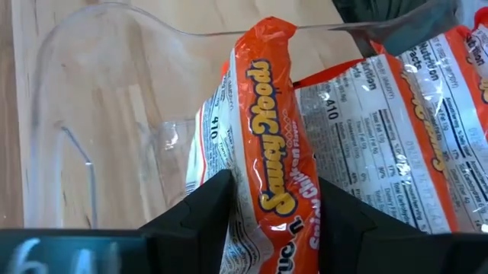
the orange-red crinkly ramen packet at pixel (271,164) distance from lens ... 3.0in
